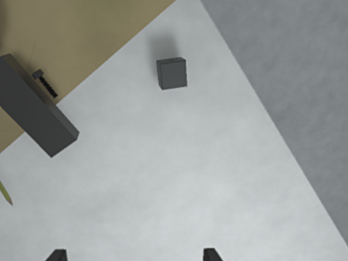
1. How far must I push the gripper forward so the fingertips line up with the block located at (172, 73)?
Approximately 22.4 cm
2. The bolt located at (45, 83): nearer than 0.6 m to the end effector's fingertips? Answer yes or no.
Yes
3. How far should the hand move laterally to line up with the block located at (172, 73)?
3.4 cm to the right
